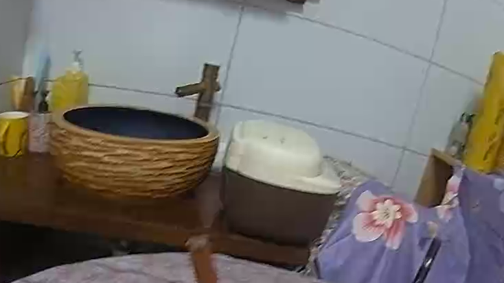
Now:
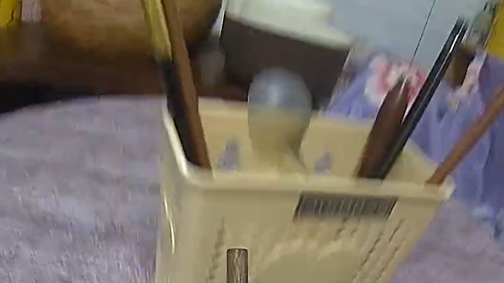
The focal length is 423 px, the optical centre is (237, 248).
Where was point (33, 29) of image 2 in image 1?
[40, 161]
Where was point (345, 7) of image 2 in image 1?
[330, 132]
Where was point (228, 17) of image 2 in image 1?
[227, 167]
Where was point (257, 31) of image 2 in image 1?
[254, 180]
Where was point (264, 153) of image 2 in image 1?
out of view
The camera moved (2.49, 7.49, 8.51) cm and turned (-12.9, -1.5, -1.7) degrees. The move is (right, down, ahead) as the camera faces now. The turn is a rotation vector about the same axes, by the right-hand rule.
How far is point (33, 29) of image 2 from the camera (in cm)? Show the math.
Match in image 1: (40, 161)
Lens distortion: too large to triangulate
Depth ≈ 79.9 cm
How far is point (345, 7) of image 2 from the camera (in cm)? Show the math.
Match in image 1: (330, 132)
Lens distortion: too large to triangulate
Depth ≈ 100.5 cm
